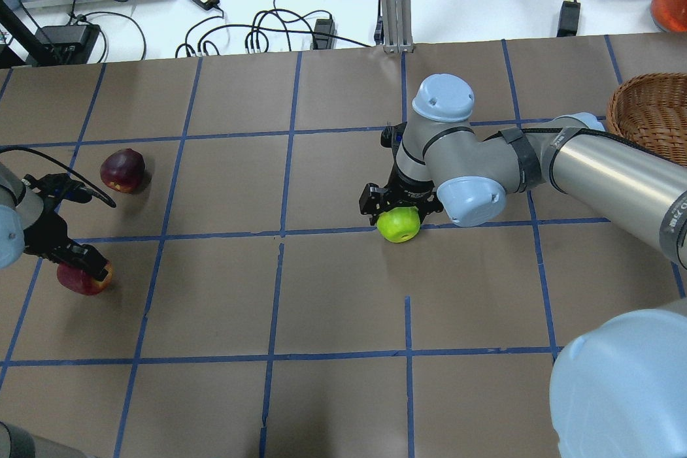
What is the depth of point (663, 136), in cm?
91.3
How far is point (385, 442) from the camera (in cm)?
72.7
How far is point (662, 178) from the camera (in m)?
0.399
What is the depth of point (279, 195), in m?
0.934
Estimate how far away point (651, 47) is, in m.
1.037
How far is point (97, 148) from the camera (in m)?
1.002
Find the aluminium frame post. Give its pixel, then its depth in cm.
(396, 14), 97.3 cm
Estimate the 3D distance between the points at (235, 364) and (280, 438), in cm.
15.0
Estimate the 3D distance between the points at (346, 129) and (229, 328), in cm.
47.0
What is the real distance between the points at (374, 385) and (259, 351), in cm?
21.2
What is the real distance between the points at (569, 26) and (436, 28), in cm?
33.7
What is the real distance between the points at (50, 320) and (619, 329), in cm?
97.6
